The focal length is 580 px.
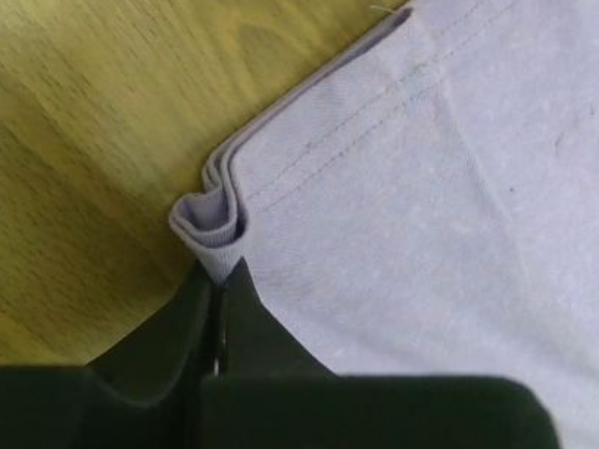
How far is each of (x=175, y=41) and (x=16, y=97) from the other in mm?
39

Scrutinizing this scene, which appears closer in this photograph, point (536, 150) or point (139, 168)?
point (139, 168)

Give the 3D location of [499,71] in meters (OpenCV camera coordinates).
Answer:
(0.061, -0.047, 0.181)

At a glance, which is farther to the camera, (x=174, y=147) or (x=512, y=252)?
(x=512, y=252)

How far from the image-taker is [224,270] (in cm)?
13.4

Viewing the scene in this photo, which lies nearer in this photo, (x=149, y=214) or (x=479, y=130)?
(x=149, y=214)

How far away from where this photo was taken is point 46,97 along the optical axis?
12.5cm

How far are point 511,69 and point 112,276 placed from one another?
0.13 metres

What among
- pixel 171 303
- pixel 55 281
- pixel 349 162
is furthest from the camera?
pixel 349 162

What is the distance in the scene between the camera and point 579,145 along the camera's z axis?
0.667ft

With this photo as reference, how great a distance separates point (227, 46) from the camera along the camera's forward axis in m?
0.14

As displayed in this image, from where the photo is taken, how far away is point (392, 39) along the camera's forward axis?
15.9 centimetres

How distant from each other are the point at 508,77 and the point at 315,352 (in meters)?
0.10

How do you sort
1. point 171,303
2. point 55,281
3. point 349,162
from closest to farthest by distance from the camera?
point 171,303 < point 55,281 < point 349,162

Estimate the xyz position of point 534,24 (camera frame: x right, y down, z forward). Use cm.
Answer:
(7.3, -6.2, 18.3)

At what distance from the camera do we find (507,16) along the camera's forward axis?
0.583 feet

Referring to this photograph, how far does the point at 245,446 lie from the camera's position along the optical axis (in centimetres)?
3.2

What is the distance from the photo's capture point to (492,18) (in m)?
0.17

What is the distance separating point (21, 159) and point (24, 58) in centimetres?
2.3

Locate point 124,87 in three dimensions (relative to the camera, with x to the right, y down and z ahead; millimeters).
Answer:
(-42, -33, 132)

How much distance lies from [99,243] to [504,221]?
0.13 metres

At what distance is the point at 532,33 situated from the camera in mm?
183
